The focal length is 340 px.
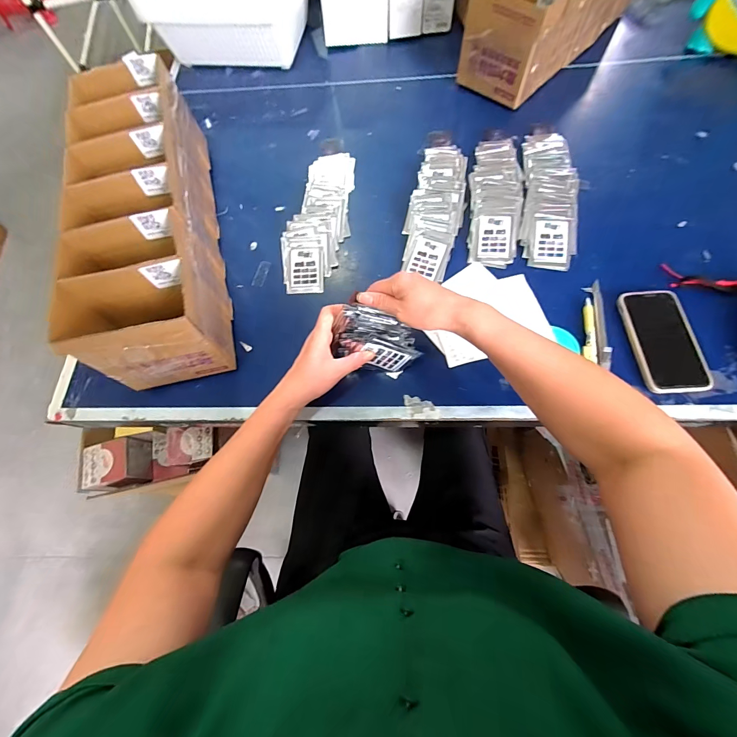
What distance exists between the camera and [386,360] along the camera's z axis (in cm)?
47.0

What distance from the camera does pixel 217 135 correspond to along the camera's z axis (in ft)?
2.346

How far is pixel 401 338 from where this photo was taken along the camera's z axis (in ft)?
1.433

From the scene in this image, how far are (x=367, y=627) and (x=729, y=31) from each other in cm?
120.6

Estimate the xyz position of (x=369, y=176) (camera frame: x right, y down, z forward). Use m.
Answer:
(0.002, -0.359, 0.639)

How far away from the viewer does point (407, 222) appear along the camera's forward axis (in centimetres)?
58.6

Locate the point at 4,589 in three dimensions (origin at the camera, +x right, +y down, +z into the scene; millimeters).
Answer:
(-1264, 769, 1186)

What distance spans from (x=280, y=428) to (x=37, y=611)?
1.540m

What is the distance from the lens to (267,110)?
0.753 metres

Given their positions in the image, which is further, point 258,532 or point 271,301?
point 258,532

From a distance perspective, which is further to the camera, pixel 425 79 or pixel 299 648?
pixel 425 79

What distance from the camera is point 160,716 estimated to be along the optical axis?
20.3cm

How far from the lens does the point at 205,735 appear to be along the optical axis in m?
0.194

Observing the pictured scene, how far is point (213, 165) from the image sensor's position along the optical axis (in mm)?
684

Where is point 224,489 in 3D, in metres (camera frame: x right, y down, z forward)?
(-0.157, 0.131, 0.370)

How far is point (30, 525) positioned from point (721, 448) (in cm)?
208.3

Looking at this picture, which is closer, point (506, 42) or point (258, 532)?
point (506, 42)

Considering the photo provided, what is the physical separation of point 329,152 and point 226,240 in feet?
0.912

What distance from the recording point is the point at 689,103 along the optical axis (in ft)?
2.237

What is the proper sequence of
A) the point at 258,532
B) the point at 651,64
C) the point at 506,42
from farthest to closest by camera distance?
the point at 258,532 → the point at 651,64 → the point at 506,42

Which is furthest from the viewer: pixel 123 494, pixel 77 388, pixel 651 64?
pixel 123 494

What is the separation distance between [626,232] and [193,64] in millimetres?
1023

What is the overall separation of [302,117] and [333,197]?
27.7cm
